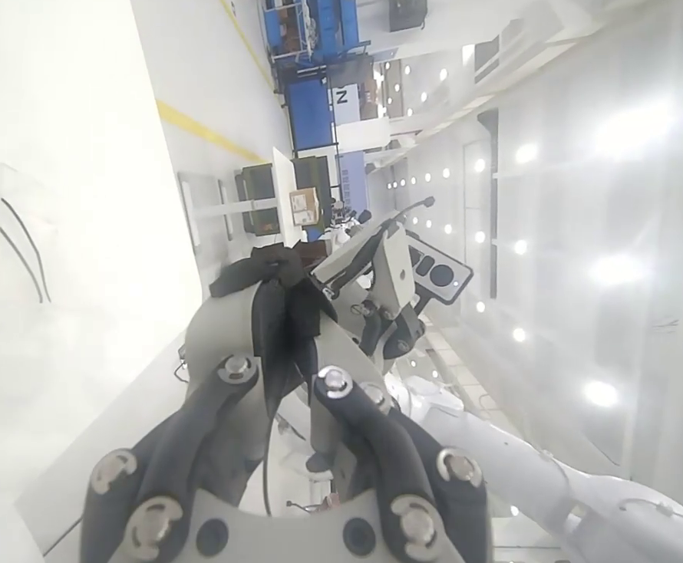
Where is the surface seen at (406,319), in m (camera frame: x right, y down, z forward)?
(0.035, 0.022, 0.202)

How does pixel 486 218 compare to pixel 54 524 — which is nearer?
pixel 54 524

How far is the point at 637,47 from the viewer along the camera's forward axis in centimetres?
420.1

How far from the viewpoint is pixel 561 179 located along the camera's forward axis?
4.92m

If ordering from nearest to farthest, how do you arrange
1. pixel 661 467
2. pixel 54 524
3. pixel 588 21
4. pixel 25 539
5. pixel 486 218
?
pixel 25 539 → pixel 54 524 → pixel 661 467 → pixel 588 21 → pixel 486 218

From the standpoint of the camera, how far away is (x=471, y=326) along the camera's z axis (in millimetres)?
6398

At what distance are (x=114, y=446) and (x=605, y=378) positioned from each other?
5.05 m

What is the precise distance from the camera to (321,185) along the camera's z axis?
3.08 meters

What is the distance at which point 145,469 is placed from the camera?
0.07 meters

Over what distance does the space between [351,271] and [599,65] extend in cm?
579.2

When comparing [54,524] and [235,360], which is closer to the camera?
[235,360]

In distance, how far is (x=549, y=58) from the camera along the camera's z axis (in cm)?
505.1

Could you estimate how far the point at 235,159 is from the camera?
10.039 ft

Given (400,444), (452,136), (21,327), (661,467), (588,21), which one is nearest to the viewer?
(400,444)

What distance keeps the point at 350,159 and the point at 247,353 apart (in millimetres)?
6581

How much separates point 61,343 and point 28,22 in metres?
0.29

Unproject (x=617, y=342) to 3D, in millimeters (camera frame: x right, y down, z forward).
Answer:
(3016, 704, 4300)

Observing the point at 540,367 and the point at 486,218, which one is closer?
the point at 540,367

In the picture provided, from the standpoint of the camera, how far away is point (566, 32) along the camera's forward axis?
4.64 m

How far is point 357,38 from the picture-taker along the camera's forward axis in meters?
5.29

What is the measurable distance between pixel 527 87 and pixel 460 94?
1045mm

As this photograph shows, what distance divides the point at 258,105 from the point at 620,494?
4.64 m

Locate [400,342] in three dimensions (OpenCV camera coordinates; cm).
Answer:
(3.2, 3.7, 20.6)
